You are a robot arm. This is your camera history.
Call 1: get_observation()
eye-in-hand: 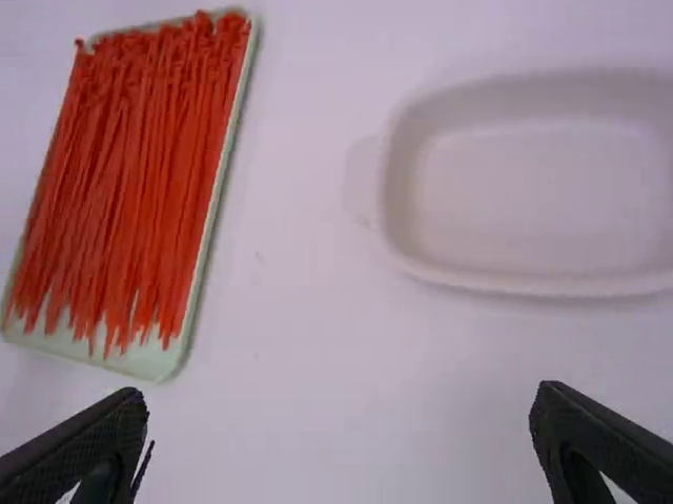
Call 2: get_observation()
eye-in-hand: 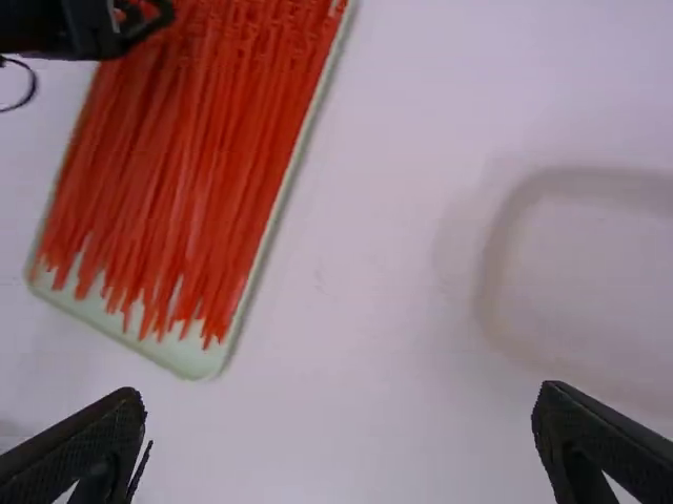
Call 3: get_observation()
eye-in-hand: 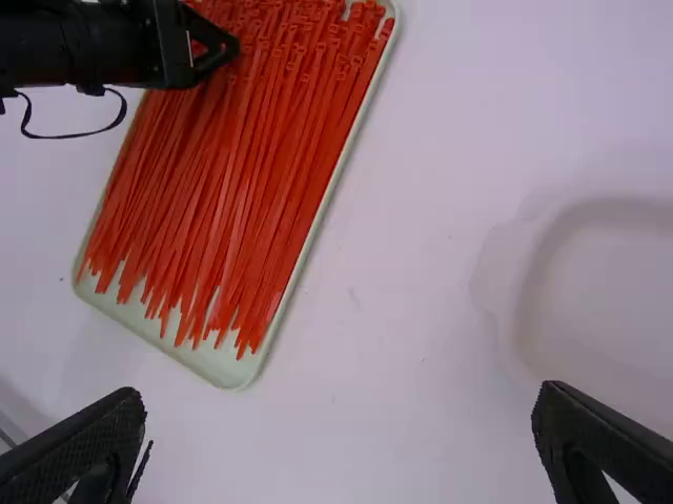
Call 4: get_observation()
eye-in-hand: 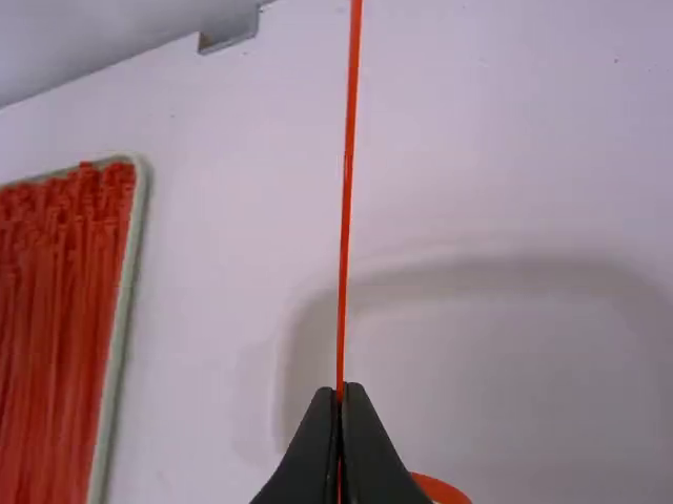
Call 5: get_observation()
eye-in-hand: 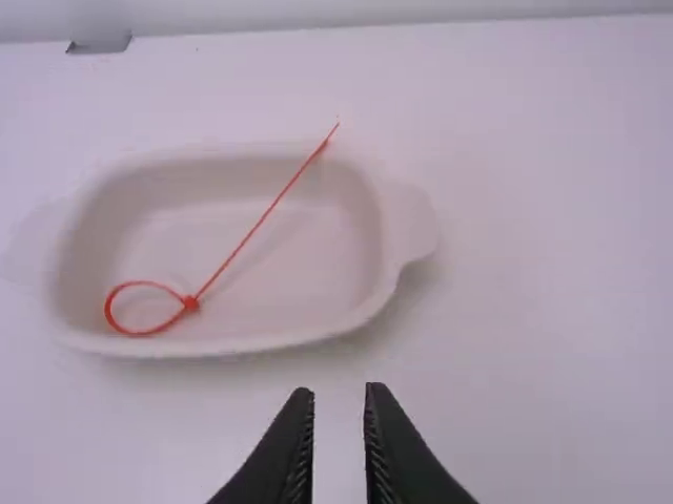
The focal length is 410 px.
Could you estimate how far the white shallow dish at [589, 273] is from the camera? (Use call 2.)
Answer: 26.8 centimeters
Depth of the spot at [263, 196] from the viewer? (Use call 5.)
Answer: 29.5 centimeters
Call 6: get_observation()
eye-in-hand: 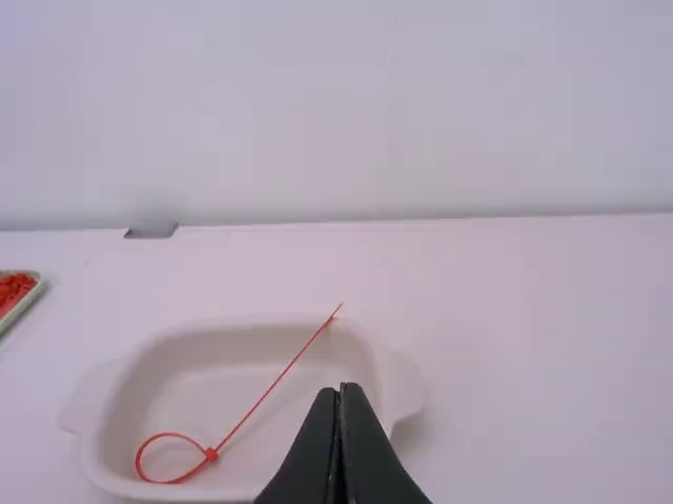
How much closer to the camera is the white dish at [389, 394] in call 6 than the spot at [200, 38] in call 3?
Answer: 8.9 centimeters
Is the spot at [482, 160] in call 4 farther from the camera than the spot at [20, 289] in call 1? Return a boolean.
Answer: false
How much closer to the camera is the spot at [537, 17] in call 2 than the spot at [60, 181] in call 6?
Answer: 25.7 centimeters
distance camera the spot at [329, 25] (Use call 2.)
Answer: 34.5 centimeters
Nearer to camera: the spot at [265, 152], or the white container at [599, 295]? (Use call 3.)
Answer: the white container at [599, 295]
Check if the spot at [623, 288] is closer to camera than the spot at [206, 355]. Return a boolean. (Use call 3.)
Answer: true
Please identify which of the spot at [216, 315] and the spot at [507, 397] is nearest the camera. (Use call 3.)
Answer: the spot at [507, 397]
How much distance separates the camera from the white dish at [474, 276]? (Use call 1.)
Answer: 24.4 centimeters
